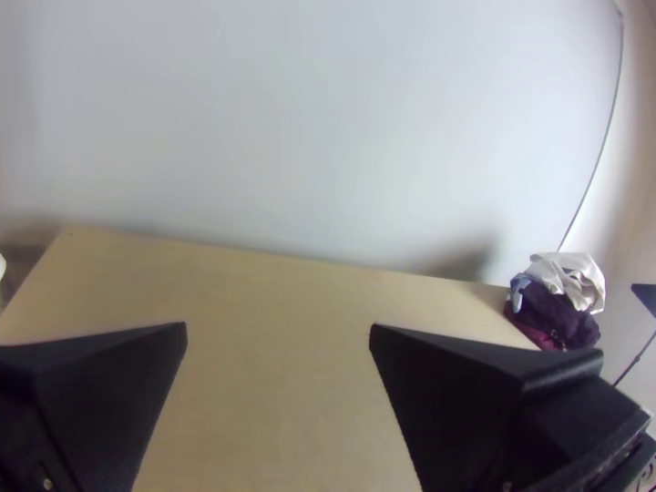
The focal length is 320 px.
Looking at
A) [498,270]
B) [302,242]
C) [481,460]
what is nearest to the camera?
[481,460]

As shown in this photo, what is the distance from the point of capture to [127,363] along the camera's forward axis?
0.061 metres

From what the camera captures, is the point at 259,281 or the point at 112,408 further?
the point at 259,281

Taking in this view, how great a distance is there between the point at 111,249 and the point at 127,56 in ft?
1.145

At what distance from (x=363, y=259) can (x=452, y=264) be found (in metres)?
0.298

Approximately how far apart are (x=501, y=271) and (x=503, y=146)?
45.2 cm

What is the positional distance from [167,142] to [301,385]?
1.562 ft

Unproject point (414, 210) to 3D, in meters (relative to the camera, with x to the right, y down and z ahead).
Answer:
(0.209, -0.084, 0.738)

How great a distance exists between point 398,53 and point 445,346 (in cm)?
61.8

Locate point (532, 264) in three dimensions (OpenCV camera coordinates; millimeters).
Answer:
(569, 47, 734)

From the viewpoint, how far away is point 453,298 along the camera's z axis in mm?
660

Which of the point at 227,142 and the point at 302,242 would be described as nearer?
the point at 227,142

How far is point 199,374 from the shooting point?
316mm

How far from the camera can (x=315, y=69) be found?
51.1 centimetres

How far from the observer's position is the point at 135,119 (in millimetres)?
464

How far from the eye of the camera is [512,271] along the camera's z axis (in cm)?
99.2

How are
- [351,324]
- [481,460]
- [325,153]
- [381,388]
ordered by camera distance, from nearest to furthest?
[481,460] < [381,388] < [351,324] < [325,153]

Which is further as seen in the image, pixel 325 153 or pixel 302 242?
pixel 302 242

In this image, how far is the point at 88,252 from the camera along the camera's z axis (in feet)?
1.327

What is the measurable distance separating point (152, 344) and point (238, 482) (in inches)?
9.74

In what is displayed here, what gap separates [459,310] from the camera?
0.629 metres

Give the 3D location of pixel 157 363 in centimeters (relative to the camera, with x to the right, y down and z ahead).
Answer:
(-4.8, 3.5, 7.7)

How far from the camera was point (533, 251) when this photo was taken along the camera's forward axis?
972mm
